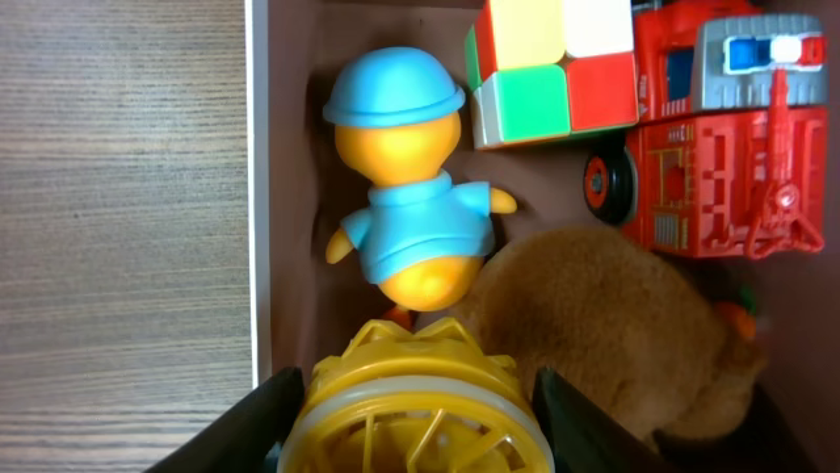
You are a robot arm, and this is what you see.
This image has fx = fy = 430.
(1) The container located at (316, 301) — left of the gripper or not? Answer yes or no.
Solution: Yes.
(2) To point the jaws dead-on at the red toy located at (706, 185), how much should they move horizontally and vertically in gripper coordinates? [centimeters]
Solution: Right by 9.3 cm / up by 2.7 cm.
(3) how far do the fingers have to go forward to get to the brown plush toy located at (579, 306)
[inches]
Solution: 1.8 in.
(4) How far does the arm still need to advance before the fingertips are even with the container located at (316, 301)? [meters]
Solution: 0.098 m.
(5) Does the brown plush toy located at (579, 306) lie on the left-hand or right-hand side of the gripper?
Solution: Right.
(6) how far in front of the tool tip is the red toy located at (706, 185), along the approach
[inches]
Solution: 2.3 in.
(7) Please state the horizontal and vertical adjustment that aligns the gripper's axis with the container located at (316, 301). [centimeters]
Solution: Left by 4.9 cm / down by 4.4 cm.
